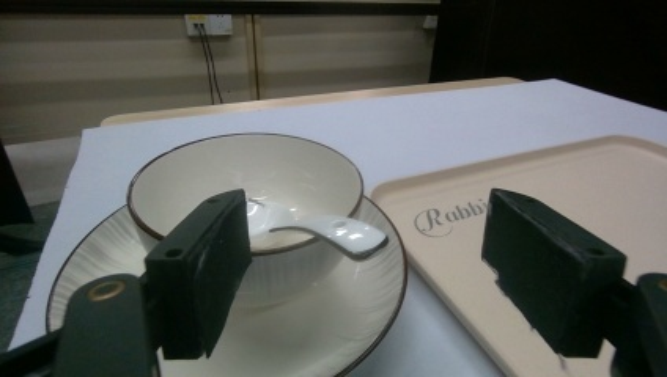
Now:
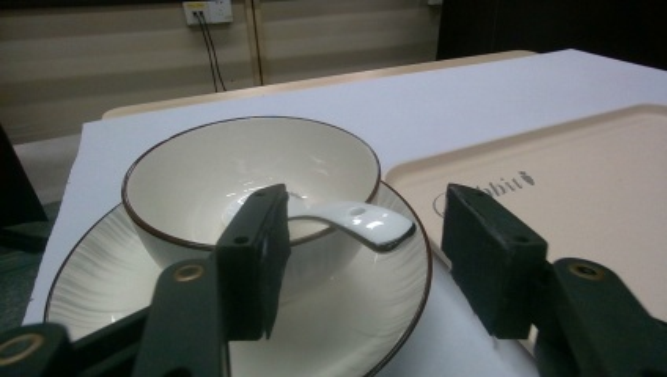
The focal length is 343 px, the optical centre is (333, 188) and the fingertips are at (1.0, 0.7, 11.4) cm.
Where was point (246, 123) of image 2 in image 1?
[243, 139]
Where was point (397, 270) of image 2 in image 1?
[378, 279]
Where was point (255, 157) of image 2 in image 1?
[251, 171]
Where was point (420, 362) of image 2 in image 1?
[394, 364]
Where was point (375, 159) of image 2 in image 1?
[358, 177]
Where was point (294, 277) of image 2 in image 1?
[280, 281]
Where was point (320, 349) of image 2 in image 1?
[300, 350]
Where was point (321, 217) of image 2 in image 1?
[307, 228]
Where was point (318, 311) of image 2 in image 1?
[301, 316]
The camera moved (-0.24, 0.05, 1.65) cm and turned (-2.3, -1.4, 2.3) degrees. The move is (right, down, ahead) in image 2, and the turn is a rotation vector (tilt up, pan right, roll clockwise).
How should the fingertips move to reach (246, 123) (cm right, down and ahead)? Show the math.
Same point in image 1: (243, 139)
Lens distortion: small
With the camera's turn undone = (243, 139) rotated by (2.3, 1.4, -2.3) degrees = (249, 129)
Disparity in y = 129 - 123 = 6 px, too small to triangulate
Depth by eye ≈ 20.6 cm
Right of the camera = (x - centre x) · depth / focal length = (246 - 333) · 20.6 / 343 = -5.2 cm
Down from the camera = (y - centre y) · depth / focal length = (123 - 188) · 20.6 / 343 = -3.9 cm
Offset = (right, down, depth) - fingertips = (-5.2, -3.9, 20.6) - (1.0, 0.7, 11.4) = (-6.2, -4.6, 9.2) cm
Between the fingers? no
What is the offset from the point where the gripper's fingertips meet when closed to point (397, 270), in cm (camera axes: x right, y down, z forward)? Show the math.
Same point in image 1: (378, 279)
Lens distortion: small
With the camera's turn undone = (378, 279) rotated by (2.3, 1.4, -2.3) degrees = (389, 263)
Disparity in x = 389 - 397 = -8 px, too small to triangulate
Depth by eye ≈ 18.1 cm
Right of the camera = (x - centre x) · depth / focal length = (397 - 333) · 18.1 / 343 = 3.4 cm
Down from the camera = (y - centre y) · depth / focal length = (270 - 188) · 18.1 / 343 = 4.3 cm
Offset = (right, down, depth) - fingertips = (3.4, 4.3, 18.1) - (1.0, 0.7, 11.4) = (2.4, 3.6, 6.7) cm
Between the fingers? no
